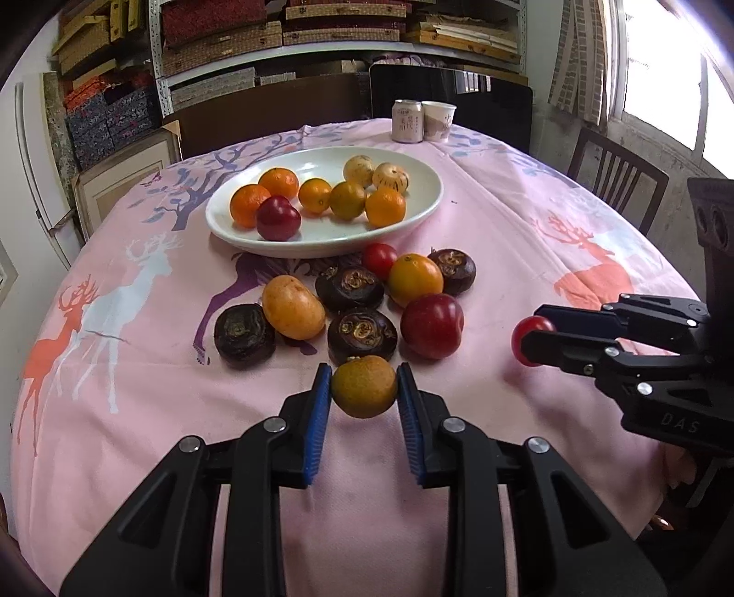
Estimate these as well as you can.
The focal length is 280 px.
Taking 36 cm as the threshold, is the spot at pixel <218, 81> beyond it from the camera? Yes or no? Yes.
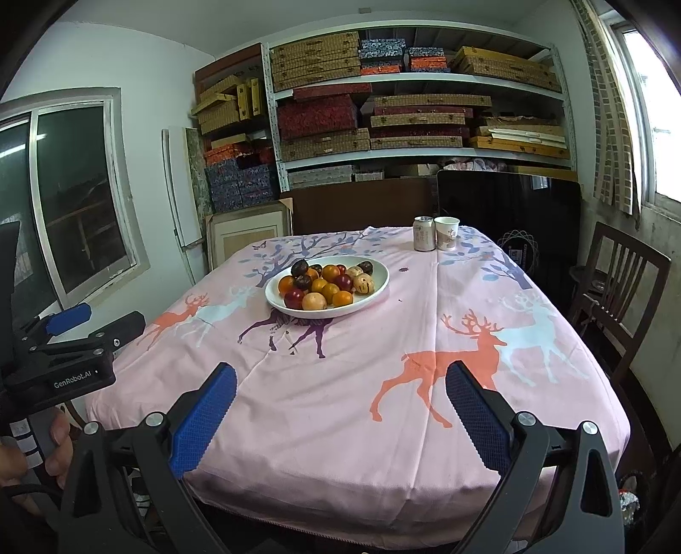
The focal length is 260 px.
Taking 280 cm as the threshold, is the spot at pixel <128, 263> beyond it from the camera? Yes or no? No.
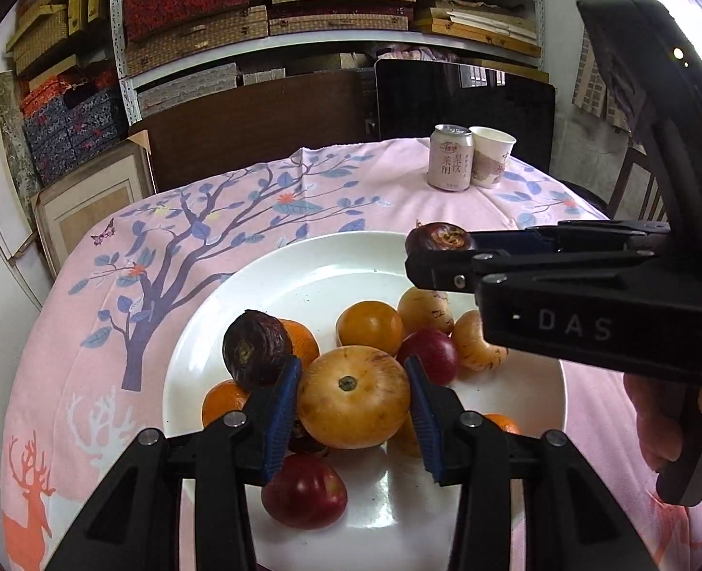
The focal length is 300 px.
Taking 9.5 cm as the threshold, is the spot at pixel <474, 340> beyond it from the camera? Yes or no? Yes.
